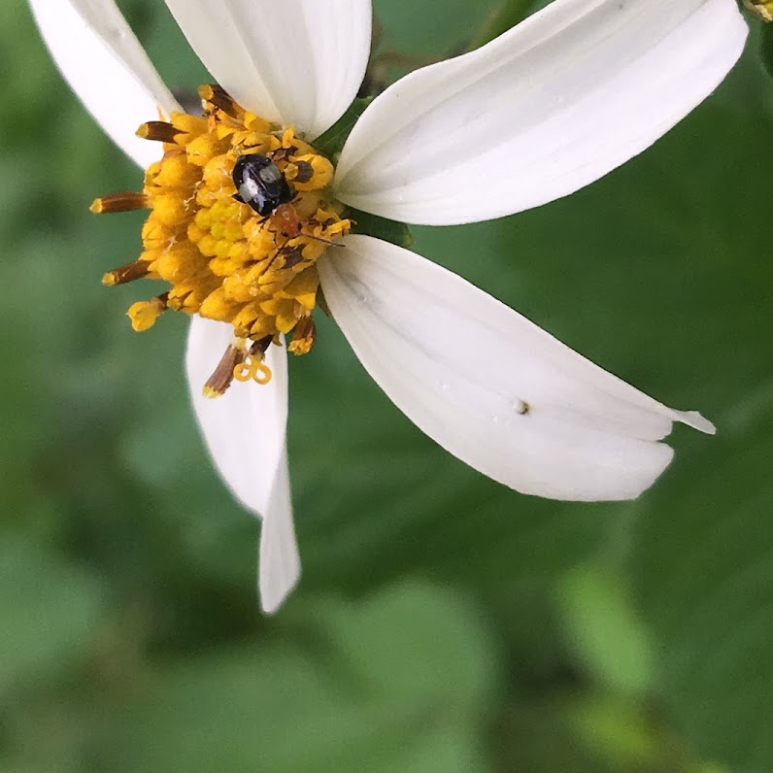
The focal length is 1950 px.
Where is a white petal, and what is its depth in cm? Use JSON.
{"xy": [545, 101], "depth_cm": 6.4}
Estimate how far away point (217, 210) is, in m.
0.07
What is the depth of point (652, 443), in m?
0.07
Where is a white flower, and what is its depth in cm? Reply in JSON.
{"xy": [393, 163], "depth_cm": 6.9}
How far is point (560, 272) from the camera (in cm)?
10.5
